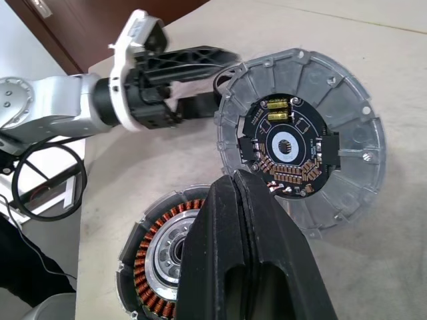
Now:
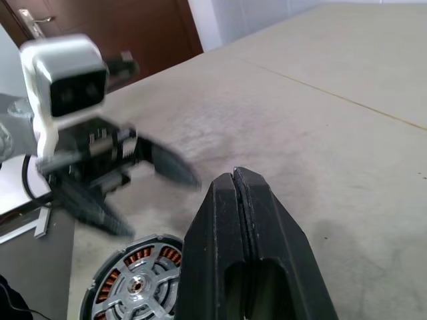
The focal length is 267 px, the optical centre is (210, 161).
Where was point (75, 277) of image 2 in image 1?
[84, 244]
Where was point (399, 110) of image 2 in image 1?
out of view
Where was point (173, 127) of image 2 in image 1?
hidden
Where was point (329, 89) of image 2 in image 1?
[362, 17]
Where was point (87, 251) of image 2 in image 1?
[95, 216]
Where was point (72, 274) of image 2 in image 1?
[81, 240]
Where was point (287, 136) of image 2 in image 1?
hidden
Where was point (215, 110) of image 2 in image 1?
hidden
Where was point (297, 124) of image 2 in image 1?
hidden
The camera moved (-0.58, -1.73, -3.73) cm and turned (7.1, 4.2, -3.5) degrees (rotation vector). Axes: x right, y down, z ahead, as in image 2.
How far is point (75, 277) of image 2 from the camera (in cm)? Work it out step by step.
Match in image 1: (84, 244)
Lens distortion: small
With the camera's turn undone = (84, 244) rotated by (-7.1, -4.2, 3.5) degrees = (46, 277)
Shift in x = 46 − 75 = -29 px
Pixels from centre = 46 − 210 = -164 px
Depth = (focal length × move right − pixels from centre × move ahead) ÷ shift = (267 × (-0.58) − (-164) × (-3.73)) ÷ (-29) = (-154.86 − 611.72) ÷ (-29) = -766.58 ÷ (-29) = 26.4 cm
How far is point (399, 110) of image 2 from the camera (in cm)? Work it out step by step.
Match in image 1: out of view, so can't triangulate
Depth ≈ 30.7 cm
